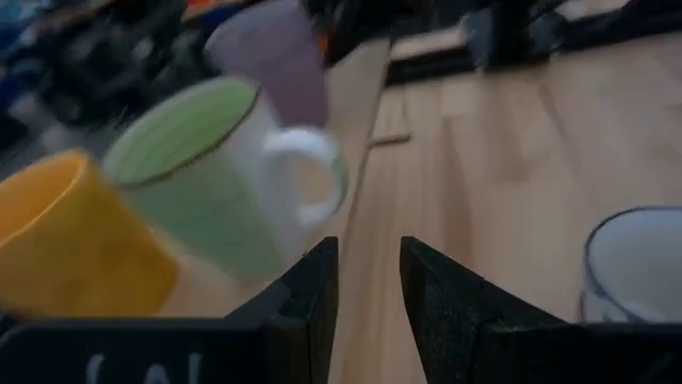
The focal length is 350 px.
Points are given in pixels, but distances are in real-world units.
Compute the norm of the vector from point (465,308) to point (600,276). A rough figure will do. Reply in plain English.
Around 20 cm, point to point.
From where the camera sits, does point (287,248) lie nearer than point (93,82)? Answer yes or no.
Yes.
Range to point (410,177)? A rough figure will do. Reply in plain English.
I'd estimate 45 cm.
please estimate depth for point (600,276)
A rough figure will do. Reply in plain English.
21 cm or so.
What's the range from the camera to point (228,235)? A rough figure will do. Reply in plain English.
Roughly 17 cm.
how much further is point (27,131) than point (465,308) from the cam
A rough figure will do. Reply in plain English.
Roughly 334 cm.
